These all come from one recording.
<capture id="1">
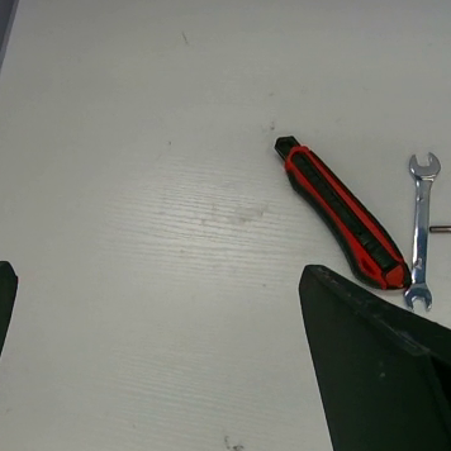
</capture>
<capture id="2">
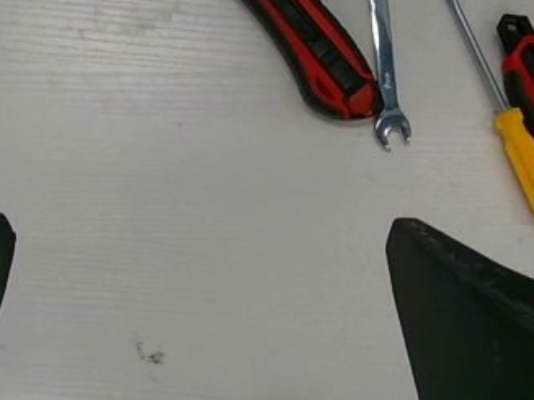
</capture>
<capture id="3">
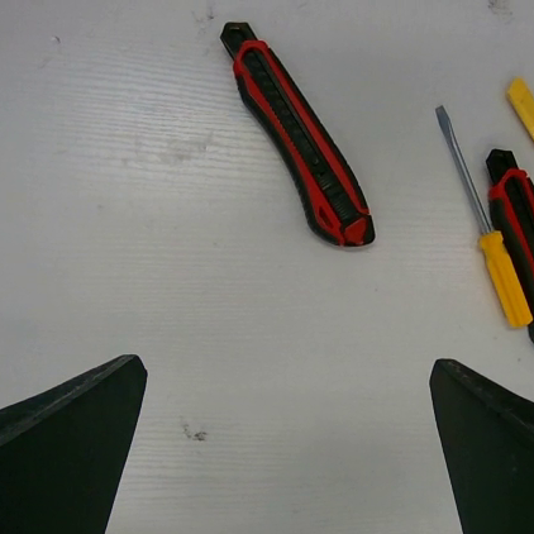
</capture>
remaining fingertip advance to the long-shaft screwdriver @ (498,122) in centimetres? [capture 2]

16.2 cm

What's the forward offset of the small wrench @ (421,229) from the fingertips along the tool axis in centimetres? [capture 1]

16.9 cm

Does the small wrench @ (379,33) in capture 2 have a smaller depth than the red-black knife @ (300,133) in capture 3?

No

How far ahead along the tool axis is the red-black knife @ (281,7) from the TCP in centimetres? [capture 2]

20.3 cm

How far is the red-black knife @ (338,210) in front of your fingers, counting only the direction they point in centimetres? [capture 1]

18.0 cm

